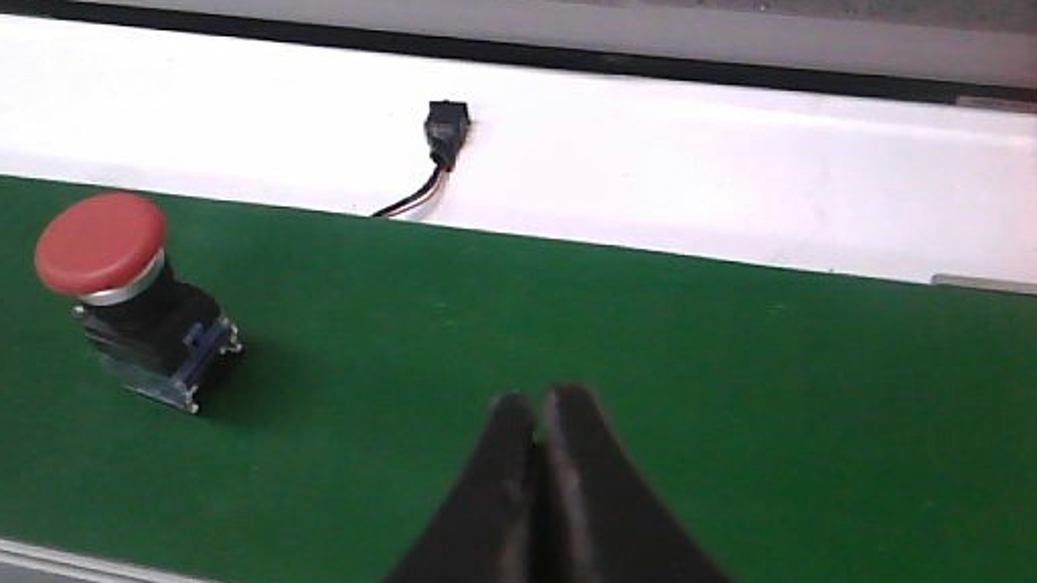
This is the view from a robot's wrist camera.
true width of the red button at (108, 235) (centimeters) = 3.7
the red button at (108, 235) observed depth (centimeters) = 29.8
